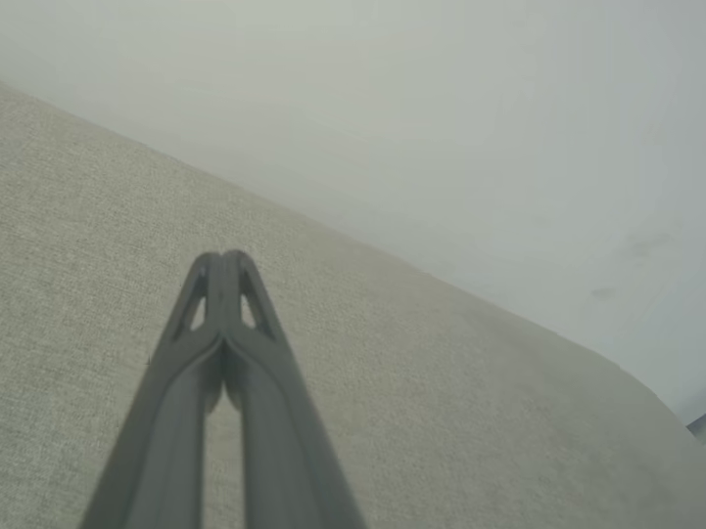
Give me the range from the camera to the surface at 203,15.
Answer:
The depth is 20.4 inches.
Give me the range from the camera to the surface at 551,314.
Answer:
The depth is 36.6 inches.
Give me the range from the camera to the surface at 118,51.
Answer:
The depth is 20.4 inches.
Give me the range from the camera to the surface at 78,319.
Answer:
The depth is 8.5 inches.
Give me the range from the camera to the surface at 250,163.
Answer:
The depth is 25.2 inches.
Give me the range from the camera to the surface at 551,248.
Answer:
The depth is 33.0 inches.
